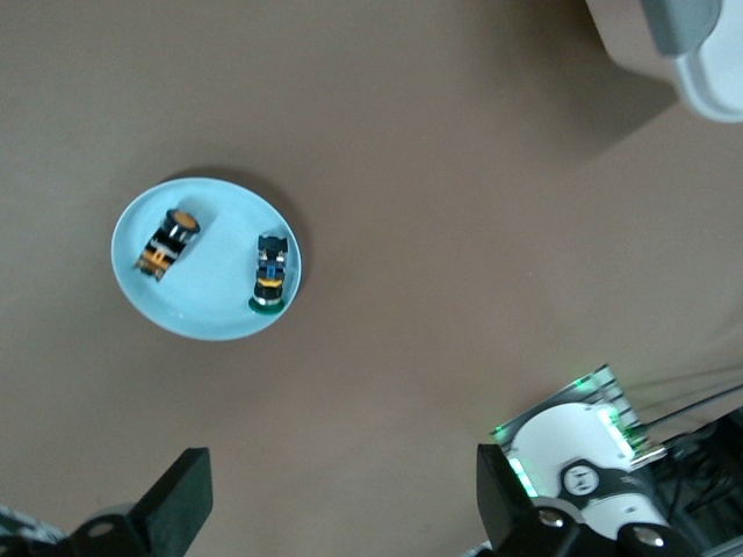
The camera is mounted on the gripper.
[request] sideways + vertical offset from gripper axis to the light blue plate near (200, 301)
[reply] 18.3 centimeters left, 1.4 centimeters up
[request] What is the remaining forward travel for the fingers to reach the light blue plate?
[reply] 33.2 centimeters
